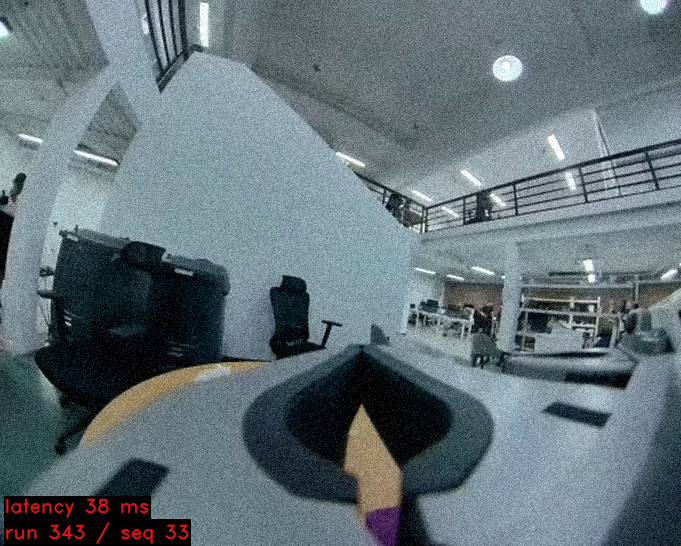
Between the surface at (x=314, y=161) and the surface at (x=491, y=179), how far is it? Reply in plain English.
~6.43 metres
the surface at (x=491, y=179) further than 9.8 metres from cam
nope
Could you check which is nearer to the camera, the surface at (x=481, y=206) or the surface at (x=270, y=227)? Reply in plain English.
It's the surface at (x=270, y=227).
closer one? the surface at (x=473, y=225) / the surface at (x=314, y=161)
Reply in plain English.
That would be the surface at (x=314, y=161).
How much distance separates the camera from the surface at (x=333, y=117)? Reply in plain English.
5.22 metres, roughly.
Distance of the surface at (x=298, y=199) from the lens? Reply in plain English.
Estimated at 2.31 metres.
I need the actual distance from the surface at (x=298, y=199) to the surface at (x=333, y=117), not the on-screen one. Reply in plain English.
It's about 4.82 metres.
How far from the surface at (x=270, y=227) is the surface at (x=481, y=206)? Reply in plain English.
It comes to 4.48 metres.
